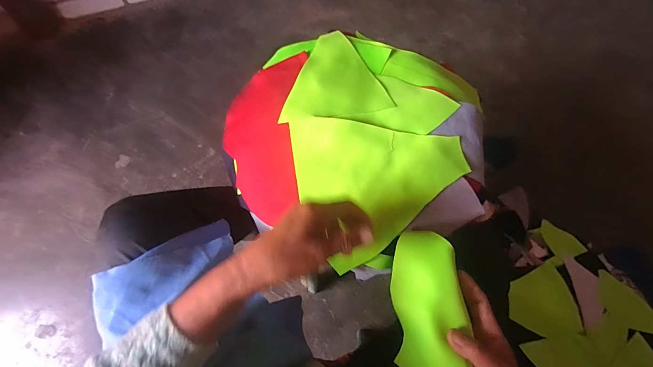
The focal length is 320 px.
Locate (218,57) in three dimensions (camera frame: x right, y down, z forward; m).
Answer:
(-0.336, -0.395, 1.000)

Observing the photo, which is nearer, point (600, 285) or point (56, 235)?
point (600, 285)

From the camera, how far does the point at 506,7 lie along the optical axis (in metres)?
1.02

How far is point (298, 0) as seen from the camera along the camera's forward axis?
1.03 metres

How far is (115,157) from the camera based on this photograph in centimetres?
86.9

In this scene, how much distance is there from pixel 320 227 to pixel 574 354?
67.3cm

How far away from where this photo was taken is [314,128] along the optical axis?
0.41 meters

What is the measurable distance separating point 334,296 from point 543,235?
19.56 inches

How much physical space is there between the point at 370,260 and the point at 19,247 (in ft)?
3.06

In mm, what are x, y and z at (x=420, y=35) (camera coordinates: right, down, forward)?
(303, -473, 1025)

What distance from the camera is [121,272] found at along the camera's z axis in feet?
1.24

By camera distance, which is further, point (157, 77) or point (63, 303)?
point (157, 77)

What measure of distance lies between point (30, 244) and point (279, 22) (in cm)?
91.9

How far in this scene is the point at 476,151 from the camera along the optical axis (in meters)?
0.40

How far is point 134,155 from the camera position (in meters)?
0.88

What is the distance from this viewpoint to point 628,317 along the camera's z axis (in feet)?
2.20

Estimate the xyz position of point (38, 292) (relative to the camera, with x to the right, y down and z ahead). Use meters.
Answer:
(-0.694, 0.262, 0.770)

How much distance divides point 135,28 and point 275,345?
3.496 feet

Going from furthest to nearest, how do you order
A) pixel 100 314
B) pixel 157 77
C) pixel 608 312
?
pixel 157 77
pixel 608 312
pixel 100 314

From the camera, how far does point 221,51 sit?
100.6cm

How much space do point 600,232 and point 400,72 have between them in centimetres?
112.2

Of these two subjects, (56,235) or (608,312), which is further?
(56,235)

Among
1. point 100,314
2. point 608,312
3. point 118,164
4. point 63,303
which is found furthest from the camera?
point 118,164
